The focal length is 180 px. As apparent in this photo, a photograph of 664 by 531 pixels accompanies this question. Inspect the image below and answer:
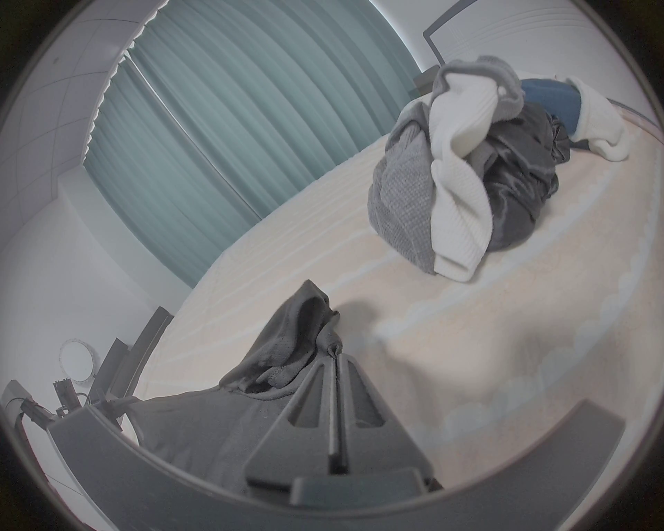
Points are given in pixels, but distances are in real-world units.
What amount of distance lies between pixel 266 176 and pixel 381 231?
140.8 cm

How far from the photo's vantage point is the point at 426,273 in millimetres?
143

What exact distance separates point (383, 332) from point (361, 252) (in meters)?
0.11

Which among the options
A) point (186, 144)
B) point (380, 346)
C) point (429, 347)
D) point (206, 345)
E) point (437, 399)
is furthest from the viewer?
point (186, 144)

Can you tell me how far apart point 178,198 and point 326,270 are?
1939mm

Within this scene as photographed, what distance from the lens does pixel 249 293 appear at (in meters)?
0.35

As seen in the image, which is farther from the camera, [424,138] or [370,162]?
[370,162]

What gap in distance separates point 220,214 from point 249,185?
16.48 inches

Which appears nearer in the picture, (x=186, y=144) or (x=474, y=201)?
(x=474, y=201)

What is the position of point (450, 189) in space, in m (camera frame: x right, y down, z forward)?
(0.082, -0.052, 0.104)

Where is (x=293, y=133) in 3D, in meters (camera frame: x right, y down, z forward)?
(-0.272, -0.947, 1.102)

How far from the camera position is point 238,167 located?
1.23m

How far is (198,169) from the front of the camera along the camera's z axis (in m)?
1.20

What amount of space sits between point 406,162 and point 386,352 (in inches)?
5.89

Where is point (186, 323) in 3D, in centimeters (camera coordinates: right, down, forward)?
(-53.7, 21.2, 53.6)

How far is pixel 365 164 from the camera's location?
564 mm

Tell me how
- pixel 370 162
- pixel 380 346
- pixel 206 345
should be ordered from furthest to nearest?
pixel 370 162, pixel 206 345, pixel 380 346

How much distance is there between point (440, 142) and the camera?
0.340 feet

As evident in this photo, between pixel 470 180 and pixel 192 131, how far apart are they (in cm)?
182.8

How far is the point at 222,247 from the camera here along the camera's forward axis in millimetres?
1691

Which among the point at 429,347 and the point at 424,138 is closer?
the point at 429,347

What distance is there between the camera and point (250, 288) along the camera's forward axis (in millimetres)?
356

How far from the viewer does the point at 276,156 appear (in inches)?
47.08
